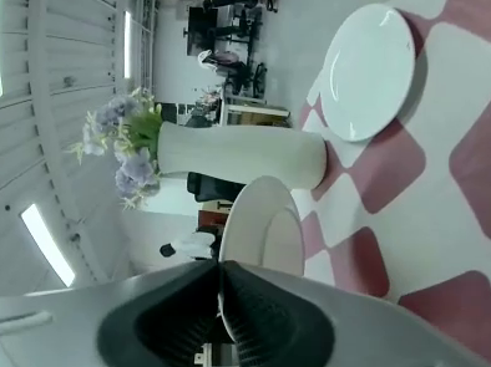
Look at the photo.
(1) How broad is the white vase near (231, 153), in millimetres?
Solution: Maybe 78 millimetres.
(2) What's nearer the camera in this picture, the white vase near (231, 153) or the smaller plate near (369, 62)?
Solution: The smaller plate is closest.
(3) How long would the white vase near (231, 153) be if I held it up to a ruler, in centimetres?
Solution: It's about 22.6 centimetres long.
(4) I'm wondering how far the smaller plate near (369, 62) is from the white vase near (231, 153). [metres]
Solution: About 0.190 metres apart.
